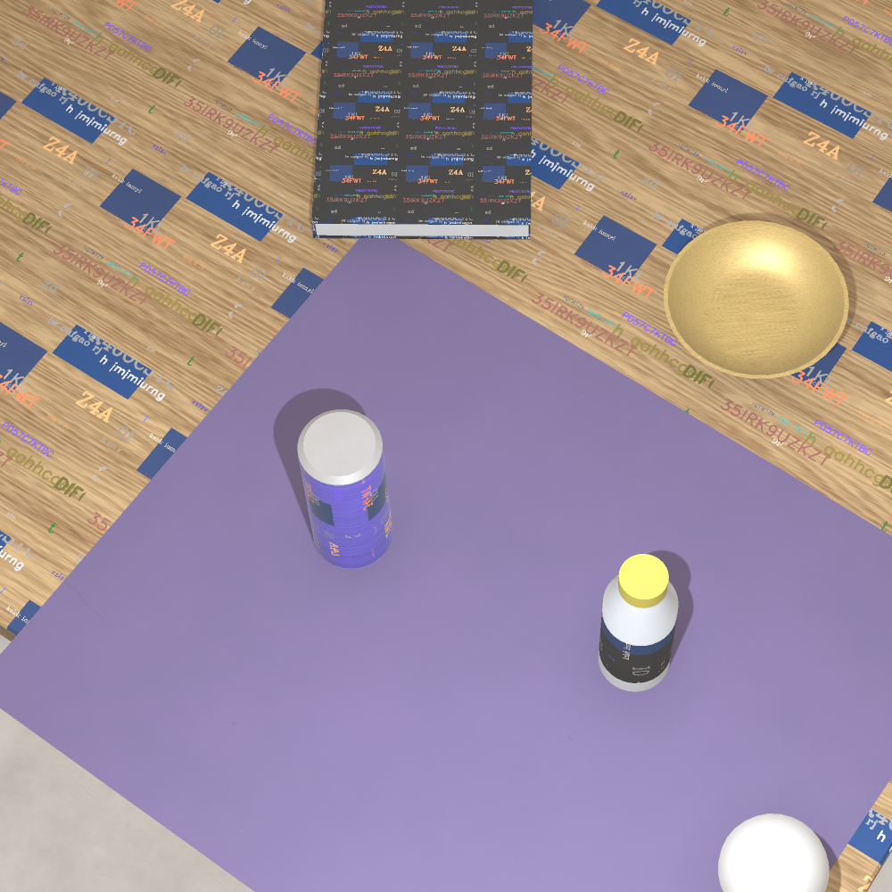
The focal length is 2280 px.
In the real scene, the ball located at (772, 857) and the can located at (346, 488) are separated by 34cm, point to point.
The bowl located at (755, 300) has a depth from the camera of 160cm.
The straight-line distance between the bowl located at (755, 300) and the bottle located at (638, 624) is 32cm.
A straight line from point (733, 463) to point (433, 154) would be 32cm long.
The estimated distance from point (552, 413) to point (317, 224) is 22cm.
